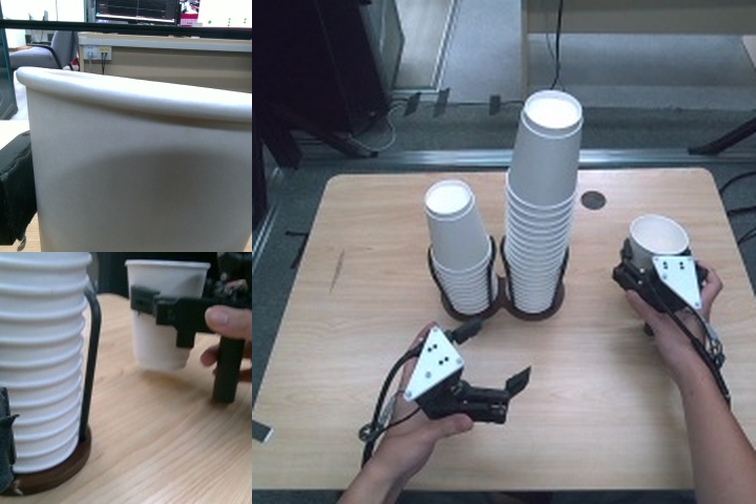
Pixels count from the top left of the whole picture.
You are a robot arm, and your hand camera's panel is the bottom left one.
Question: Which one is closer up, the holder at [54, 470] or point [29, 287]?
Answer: point [29, 287]

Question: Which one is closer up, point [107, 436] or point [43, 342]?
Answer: point [43, 342]

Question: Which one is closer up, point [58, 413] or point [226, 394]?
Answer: point [58, 413]

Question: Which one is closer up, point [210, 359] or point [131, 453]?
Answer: point [131, 453]

